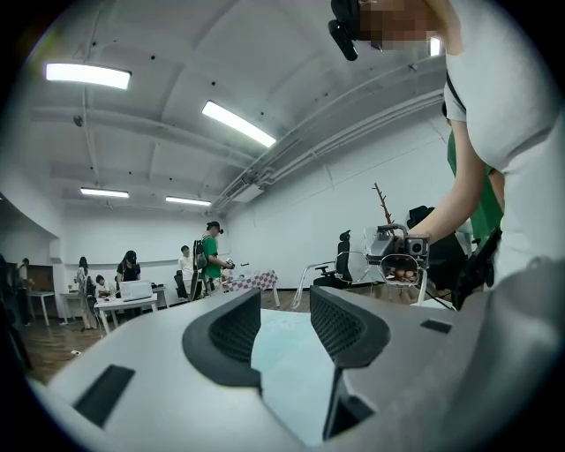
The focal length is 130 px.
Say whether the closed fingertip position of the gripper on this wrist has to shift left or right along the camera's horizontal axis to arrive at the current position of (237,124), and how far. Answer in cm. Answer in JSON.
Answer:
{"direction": "left", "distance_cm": 66.3}

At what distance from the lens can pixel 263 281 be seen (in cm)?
231.8

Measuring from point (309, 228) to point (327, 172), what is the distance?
1372 millimetres

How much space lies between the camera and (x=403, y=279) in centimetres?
16.7

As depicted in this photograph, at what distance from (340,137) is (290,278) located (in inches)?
135.95

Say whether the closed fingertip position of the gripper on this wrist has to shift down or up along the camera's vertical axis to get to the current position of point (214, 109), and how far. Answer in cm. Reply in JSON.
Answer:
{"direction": "up", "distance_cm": 144.9}

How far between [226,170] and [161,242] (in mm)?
2846

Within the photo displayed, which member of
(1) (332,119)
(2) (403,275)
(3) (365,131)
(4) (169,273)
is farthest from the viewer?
(4) (169,273)

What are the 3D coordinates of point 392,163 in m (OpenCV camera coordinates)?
(2.118, -1.187, 2.085)

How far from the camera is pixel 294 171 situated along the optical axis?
11.222ft

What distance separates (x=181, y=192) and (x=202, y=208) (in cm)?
103.3

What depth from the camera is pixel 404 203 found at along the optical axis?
198.2 cm

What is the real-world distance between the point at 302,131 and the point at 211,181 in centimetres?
279.9

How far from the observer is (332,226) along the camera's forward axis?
110.88 inches

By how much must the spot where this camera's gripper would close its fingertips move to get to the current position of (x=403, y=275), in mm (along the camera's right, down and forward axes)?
(185, 32, 58)

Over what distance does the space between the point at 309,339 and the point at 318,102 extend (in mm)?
3419

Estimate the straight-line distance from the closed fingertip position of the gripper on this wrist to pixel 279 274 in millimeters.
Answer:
3738

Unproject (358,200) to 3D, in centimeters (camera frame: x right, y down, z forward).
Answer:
(150.5, -46.9, 250.4)

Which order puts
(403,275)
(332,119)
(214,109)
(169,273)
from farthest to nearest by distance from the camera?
(169,273), (332,119), (214,109), (403,275)

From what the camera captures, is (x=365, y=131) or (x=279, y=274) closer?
(x=365, y=131)

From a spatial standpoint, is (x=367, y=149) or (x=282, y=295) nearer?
(x=367, y=149)

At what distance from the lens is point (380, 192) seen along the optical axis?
1.827 meters

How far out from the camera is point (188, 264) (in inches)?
114.43

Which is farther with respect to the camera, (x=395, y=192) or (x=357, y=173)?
(x=357, y=173)

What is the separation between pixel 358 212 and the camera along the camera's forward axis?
98.56 inches

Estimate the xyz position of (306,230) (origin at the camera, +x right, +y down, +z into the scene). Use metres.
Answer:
(0.522, 0.171, 3.174)

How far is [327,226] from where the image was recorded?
2.892 meters
